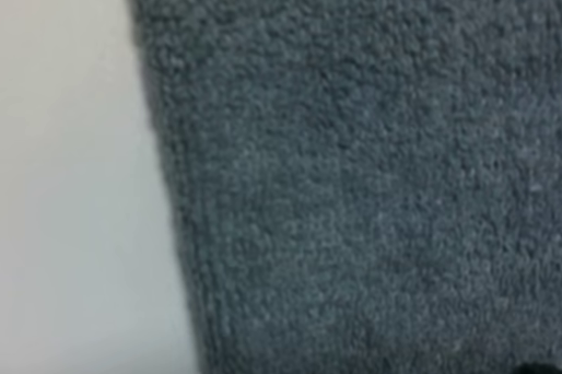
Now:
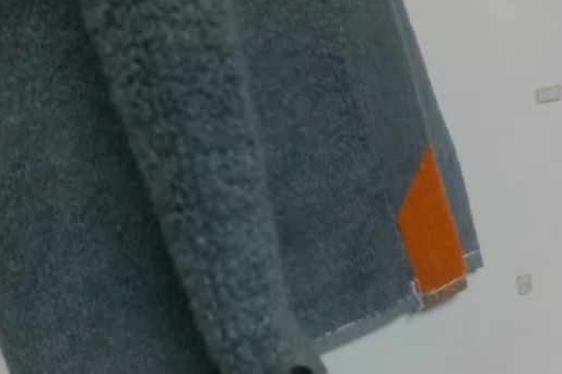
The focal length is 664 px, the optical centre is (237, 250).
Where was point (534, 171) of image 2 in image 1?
out of view
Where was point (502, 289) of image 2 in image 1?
out of view
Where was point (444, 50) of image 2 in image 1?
out of view
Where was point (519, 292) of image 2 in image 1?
out of view
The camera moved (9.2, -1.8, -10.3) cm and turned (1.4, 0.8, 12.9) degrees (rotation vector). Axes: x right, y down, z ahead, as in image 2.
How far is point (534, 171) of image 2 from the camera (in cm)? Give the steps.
Same point in image 1: out of view, so can't triangulate
Depth ≈ 23.4 cm
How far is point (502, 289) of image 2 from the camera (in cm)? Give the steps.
Same point in image 1: out of view, so can't triangulate
Depth ≈ 24.3 cm
